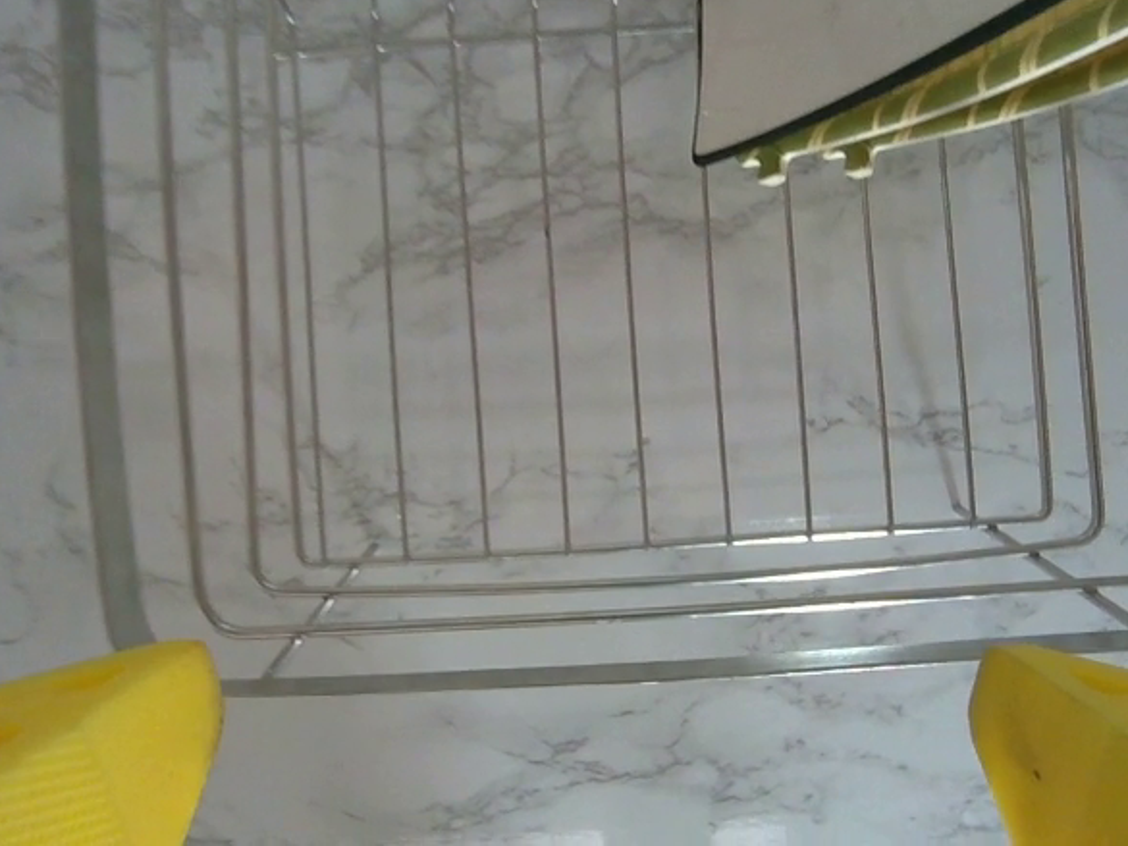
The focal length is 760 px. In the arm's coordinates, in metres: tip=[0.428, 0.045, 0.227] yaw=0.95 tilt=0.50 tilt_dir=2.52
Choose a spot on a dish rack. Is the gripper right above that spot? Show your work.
Dish rack: at (808, 548)
Where the gripper would land: (600, 516)
Offset right in the image ~ 0.084 m
Offset up in the image ~ -0.014 m
Image right, in the arm's axes = (cos(yaw), sin(yaw)) = (cos(0.95), sin(0.95)) = (0.582, 0.813)
Image up, in the arm's axes = (-sin(yaw), cos(yaw)) = (-0.813, 0.582)
Move = offset right * image right + offset up * image up = 0.084 * (0.582, 0.813) + (-0.014) * (-0.813, 0.582) = (0.060, 0.060) m
Goal = tip + move = (0.428, 0.045) + (0.060, 0.060) = (0.488, 0.105) m
Distance to move = sqrt(0.060**2 + 0.060**2) = 0.085 m
Lined up (within 0.02 m)? 0.085 >= 0.02, so no
